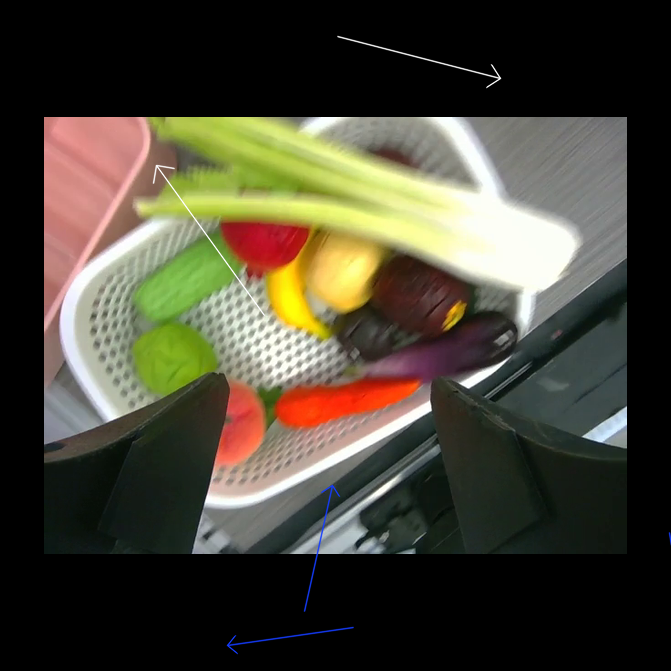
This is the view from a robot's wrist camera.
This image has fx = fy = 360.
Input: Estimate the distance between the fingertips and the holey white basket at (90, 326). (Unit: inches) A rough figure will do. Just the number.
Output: 10
